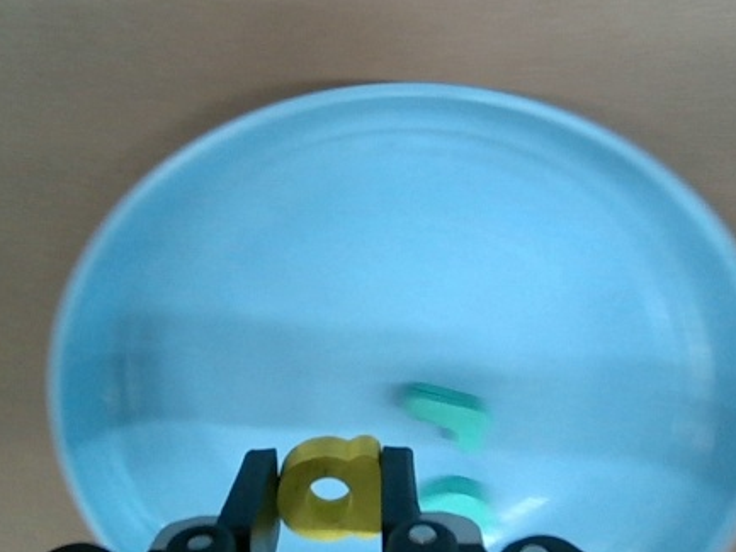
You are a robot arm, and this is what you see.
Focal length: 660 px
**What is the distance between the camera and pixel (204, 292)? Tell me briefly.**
189 mm, roughly.

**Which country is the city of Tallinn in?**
Estonia

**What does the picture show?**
A gripper holds a yellow piece with a round hole over a round blue dish that has two green pieces in it.

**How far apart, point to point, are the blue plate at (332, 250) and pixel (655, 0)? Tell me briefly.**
Around 105 mm, point to point.

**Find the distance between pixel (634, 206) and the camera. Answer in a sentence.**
I'd say 168 mm.

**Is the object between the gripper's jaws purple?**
No, it's yellow.

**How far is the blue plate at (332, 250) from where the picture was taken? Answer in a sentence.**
The depth is 184 mm.

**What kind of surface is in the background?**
A plain brownish, tan surface

